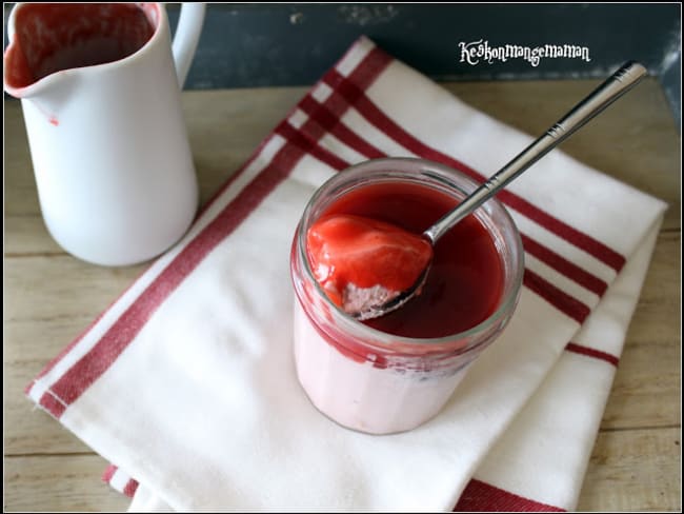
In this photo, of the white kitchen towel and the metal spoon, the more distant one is the white kitchen towel.
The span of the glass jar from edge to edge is 7.1cm.
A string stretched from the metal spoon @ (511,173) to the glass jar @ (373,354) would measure 7.6cm.
